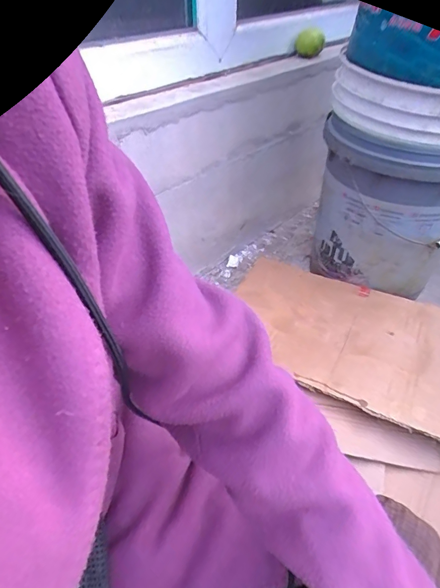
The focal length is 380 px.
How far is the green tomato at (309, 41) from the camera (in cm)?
88.6
